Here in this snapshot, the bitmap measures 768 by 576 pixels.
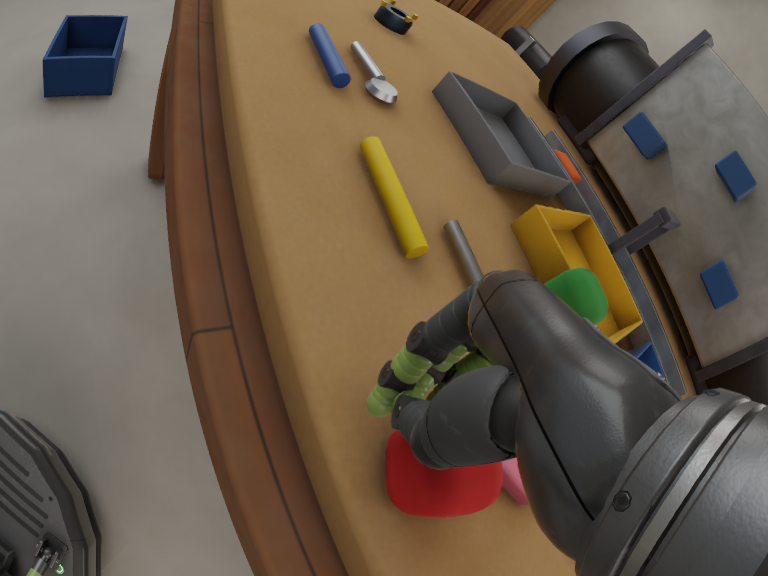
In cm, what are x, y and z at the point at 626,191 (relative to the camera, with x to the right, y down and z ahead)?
(53.7, -21.4, 69.8)

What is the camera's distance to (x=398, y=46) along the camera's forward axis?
21.16 inches

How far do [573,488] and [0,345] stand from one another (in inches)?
45.12

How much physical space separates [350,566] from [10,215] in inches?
49.89

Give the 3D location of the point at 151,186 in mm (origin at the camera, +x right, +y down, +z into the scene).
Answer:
(-755, -329, 1034)

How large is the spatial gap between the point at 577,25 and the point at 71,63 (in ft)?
12.275

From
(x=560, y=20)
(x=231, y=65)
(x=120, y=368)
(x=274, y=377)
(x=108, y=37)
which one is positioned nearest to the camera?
(x=274, y=377)

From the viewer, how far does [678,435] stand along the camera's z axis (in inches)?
1.93

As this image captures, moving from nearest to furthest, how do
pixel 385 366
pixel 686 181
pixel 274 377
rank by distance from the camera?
pixel 385 366
pixel 274 377
pixel 686 181

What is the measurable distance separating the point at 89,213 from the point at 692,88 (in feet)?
5.203

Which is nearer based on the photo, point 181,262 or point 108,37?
point 181,262

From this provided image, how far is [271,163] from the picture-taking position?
10.82 inches

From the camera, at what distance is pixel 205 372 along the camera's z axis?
229mm

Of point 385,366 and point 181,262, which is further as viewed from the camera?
point 181,262

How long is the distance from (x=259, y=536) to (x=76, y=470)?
0.805 meters

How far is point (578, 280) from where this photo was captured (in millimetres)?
317

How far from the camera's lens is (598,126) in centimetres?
71.5

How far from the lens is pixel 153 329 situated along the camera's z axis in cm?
87.0

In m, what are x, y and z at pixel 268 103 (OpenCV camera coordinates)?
(-0.105, -0.168, 0.305)

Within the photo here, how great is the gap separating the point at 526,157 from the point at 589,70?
16.96 inches

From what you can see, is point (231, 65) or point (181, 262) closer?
point (181, 262)

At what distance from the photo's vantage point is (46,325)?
0.695 metres

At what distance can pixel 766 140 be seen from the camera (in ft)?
1.379
